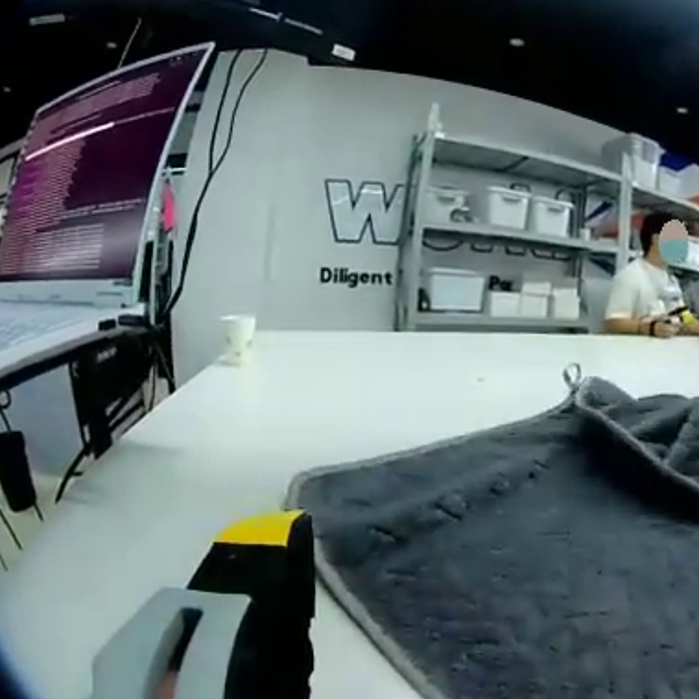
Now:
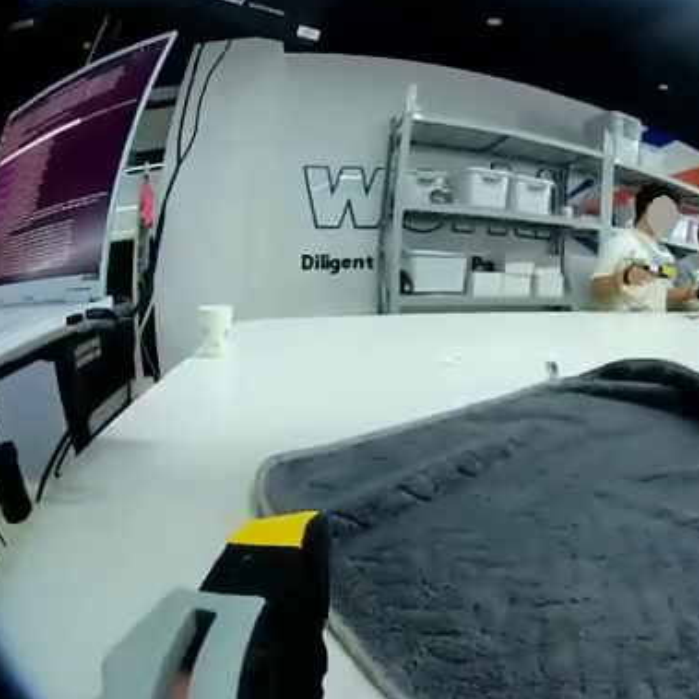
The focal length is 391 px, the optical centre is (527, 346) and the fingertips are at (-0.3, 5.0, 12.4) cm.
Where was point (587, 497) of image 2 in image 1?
[611, 517]
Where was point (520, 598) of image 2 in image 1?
[552, 610]
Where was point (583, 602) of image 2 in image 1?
[610, 613]
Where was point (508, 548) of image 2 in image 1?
[539, 564]
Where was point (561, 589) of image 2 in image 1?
[589, 602]
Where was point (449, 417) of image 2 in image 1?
[475, 438]
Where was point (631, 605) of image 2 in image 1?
[654, 617]
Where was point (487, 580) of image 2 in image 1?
[520, 593]
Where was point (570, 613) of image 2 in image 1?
[599, 623]
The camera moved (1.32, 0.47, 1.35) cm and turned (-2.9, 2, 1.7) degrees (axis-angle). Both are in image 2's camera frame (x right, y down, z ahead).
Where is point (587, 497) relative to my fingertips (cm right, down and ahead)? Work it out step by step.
In image 1: (611, 517)
Lens distortion: too large to triangulate
Depth by eye ≈ 23.8 cm
Right of the camera ≈ 3.9 cm
Down from the camera ≈ 9.8 cm
Offset = (right, down, depth) - fingertips = (3.9, 9.8, 23.8) - (-0.3, 5.0, 12.4) = (4.2, 4.8, 11.4) cm
Is that point where the fingertips would close? no
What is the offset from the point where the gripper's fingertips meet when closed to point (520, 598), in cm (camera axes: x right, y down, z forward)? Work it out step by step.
In image 1: (552, 610)
Lens distortion: too large to triangulate
Depth by eye ≈ 14.9 cm
Right of the camera ≈ -0.3 cm
Down from the camera ≈ 11.3 cm
Offset = (right, down, depth) - fingertips = (-0.3, 11.3, 14.9) - (-0.3, 5.0, 12.4) = (0.0, 6.3, 2.5) cm
Is that point where the fingertips would close? no
